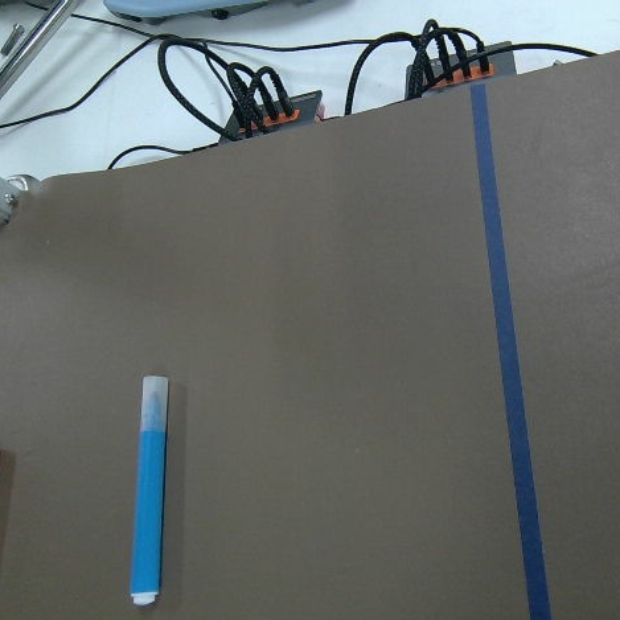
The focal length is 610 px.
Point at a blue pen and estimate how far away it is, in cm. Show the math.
Pixel: (154, 399)
Edges: (144, 605), (157, 376)
Size in pixels = √((157 − 144)² + (605 − 376)²) = 229 px
Physical size ≈ 13.4 cm
Depth = focal length × physical size / size in pixels = 610 × 13.4 / 229 = 35.7 cm
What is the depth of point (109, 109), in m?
0.657
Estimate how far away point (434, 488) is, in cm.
33.2
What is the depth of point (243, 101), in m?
0.522
